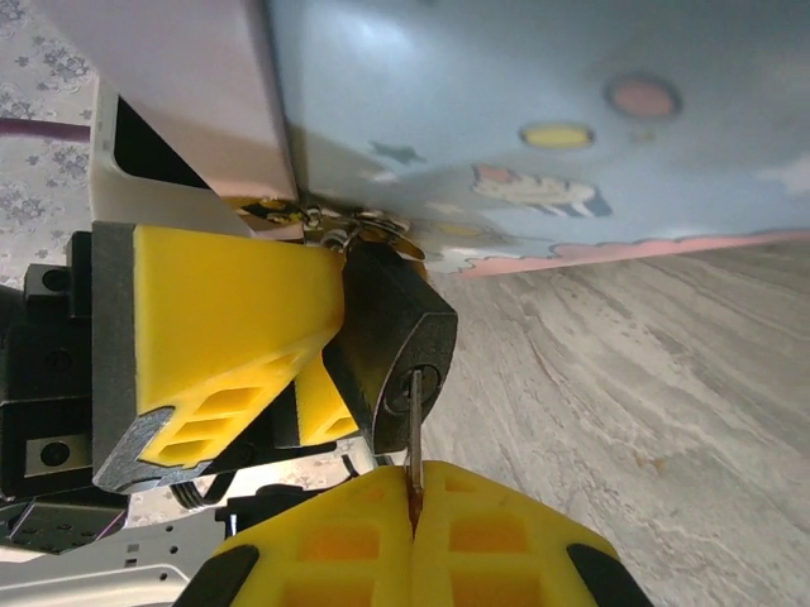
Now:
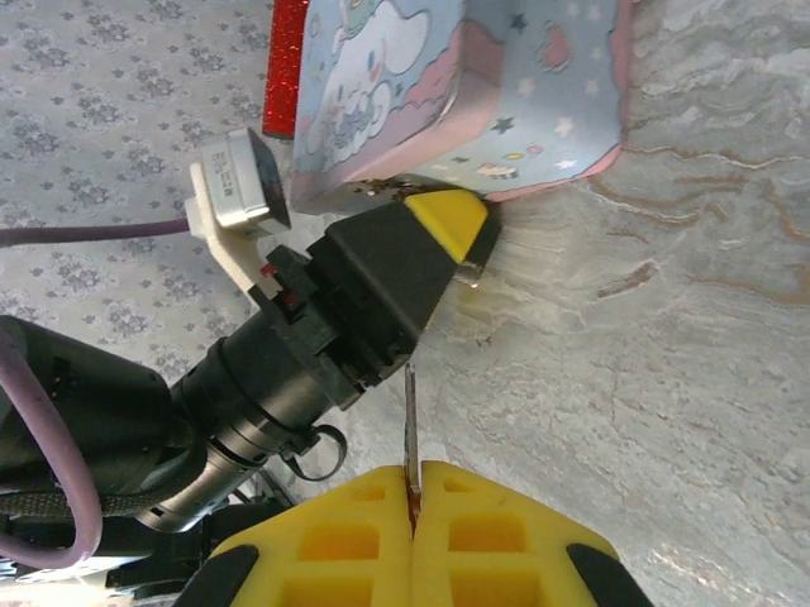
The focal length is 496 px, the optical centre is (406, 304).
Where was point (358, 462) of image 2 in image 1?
hidden
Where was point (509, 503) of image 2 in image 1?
on the gripper
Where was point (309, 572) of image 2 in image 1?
on the gripper
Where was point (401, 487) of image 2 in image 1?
on the gripper
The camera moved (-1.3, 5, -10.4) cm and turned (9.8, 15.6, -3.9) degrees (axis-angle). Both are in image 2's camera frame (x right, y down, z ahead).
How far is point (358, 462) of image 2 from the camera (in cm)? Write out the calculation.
Same point in image 1: hidden, so can't triangulate
Depth: about 34.8 cm
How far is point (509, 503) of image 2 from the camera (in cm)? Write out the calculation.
Same point in image 1: it moves with the camera, so can't triangulate
Depth: about 7.4 cm
